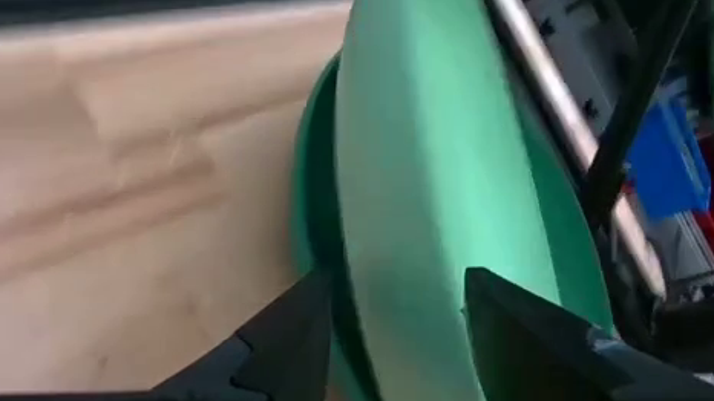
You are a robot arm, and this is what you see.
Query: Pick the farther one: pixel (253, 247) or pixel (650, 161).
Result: pixel (650, 161)
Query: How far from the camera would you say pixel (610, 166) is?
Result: 0.378 metres
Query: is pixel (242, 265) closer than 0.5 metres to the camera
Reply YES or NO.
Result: YES
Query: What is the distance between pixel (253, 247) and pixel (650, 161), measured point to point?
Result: 2.283 metres
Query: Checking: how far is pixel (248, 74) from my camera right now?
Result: 0.237 metres
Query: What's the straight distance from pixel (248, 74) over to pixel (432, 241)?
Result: 0.163 metres
